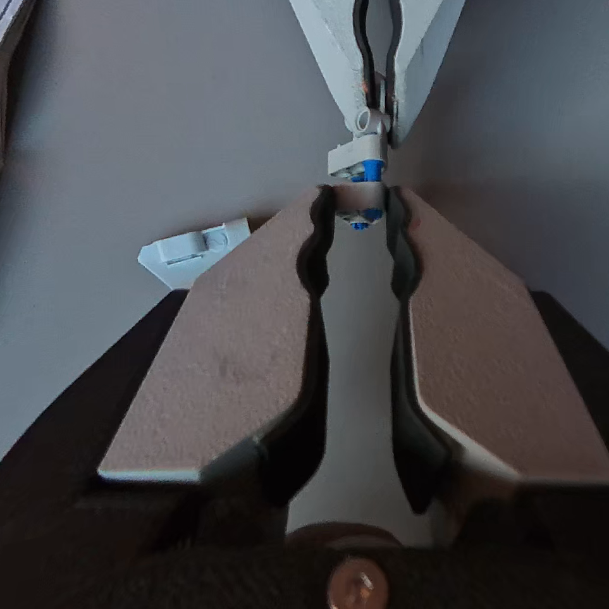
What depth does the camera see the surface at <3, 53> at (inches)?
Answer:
7.3
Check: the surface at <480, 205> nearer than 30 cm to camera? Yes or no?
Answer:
Yes.
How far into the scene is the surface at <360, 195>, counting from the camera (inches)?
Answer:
5.3
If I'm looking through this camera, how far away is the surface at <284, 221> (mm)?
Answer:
114
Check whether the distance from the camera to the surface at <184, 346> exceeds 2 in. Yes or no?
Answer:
Yes.
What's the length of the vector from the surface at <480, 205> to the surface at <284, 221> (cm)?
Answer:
8.7
